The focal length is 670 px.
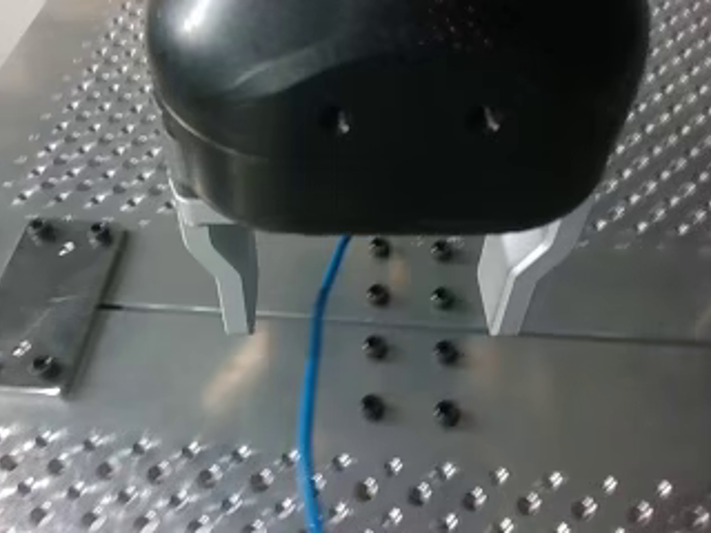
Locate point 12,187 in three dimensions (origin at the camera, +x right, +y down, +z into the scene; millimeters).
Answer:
(-188, -43, 363)

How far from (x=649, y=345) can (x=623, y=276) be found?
39 mm

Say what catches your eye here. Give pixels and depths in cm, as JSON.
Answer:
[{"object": "flat bolted plate", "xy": [45, 303], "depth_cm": 30.6}]

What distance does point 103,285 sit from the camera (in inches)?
12.39

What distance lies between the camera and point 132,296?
12.35 inches

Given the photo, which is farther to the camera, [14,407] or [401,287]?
[401,287]

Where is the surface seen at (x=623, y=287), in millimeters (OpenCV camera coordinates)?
(124, 10, 322)

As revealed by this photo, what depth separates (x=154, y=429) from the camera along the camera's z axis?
0.885ft

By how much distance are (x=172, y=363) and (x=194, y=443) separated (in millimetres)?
41

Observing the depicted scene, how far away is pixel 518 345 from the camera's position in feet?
0.983

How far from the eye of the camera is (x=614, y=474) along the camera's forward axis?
26.1 cm

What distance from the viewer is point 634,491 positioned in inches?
10.10

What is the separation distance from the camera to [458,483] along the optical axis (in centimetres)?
25.7

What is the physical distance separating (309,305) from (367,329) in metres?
0.030

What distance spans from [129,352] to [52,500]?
0.069 meters

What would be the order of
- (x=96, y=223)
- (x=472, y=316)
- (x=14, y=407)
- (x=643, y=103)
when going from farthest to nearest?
(x=643, y=103)
(x=96, y=223)
(x=472, y=316)
(x=14, y=407)

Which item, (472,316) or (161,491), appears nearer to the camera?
(161,491)

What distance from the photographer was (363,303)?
31.3cm
